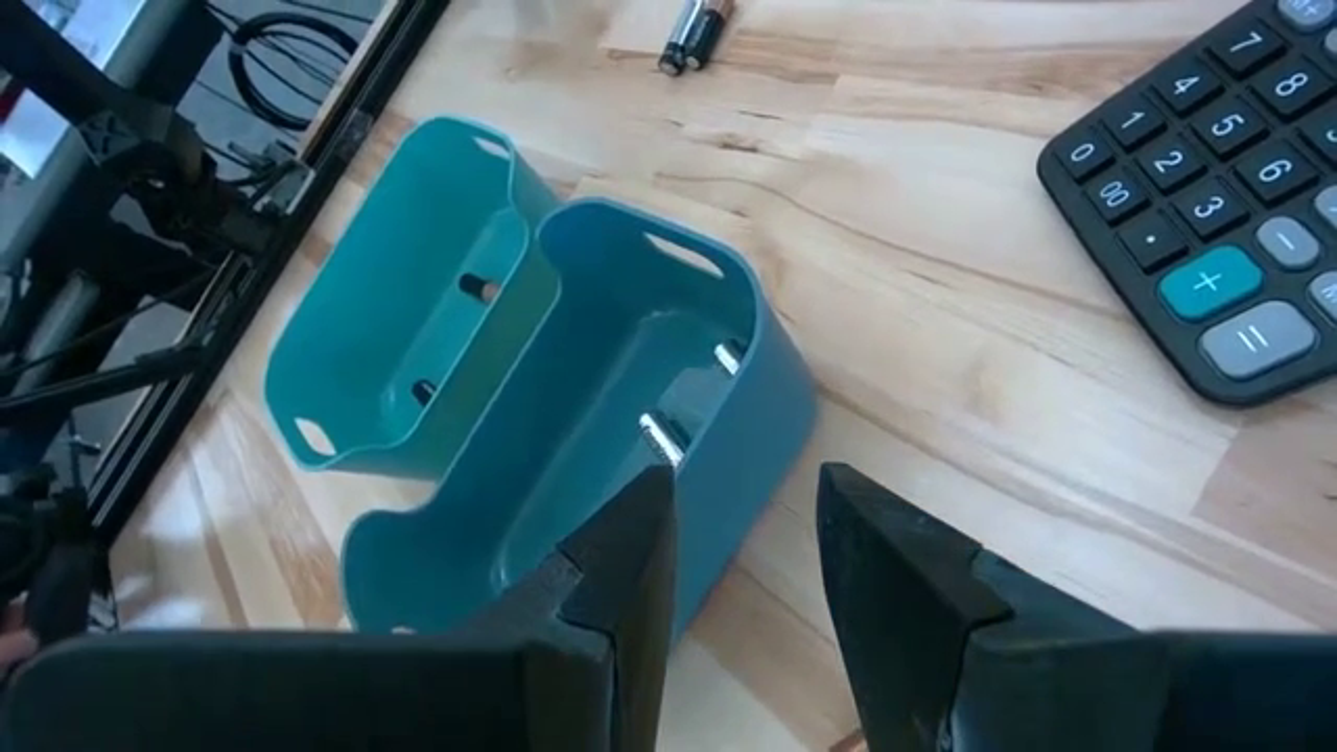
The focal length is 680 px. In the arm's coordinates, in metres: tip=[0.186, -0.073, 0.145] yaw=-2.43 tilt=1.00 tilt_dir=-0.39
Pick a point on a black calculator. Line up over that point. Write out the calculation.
Black calculator: pixel (1191, 174)
Going straight down, the gripper lands at: (978, 621)
Error right in the picture ≈ 0.094 m
Error up in the picture ≈ 0.123 m
Picture right, in the arm's axes = (cos(yaw), sin(yaw)) = (cos(-2.43), sin(-2.43)) = (-0.757, -0.653)
Picture up, in the arm's axes = (-sin(yaw), cos(yaw)) = (0.653, -0.757)
Move = error right × picture right + error up × picture up = 0.094 × (-0.757, -0.653) + 0.123 × (0.653, -0.757) = (0.009, -0.154) m
Goal = tip + move = (0.186, -0.073) + (0.009, -0.154) = (0.195, -0.227) m
Length of the move = √(0.009² + (-0.154)²) = 0.154 m
Lined up before the move (within 0.02 m)? 0.154 ≥ 0.02, so no
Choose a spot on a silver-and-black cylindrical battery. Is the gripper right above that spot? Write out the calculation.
Silver-and-black cylindrical battery: pixel (698, 49)
Going straight down, the gripper lands at: (978, 621)
Error right in the picture ≈ -0.088 m
Error up in the picture ≈ 0.328 m
Picture right, in the arm's axes = (cos(yaw), sin(yaw)) = (cos(-2.43), sin(-2.43)) = (-0.757, -0.653)
Picture up, in the arm's axes = (-sin(yaw), cos(yaw)) = (0.653, -0.757)
Move = error right × picture right + error up × picture up = -0.088 × (-0.757, -0.653) + 0.328 × (0.653, -0.757) = (0.281, -0.191) m
Goal = tip + move = (0.186, -0.073) + (0.281, -0.191) = (0.467, -0.264) m
Length of the move = √(0.281² + (-0.191)²) = 0.340 m
Lined up (within 0.02 m)? 0.340 ≥ 0.02, so no
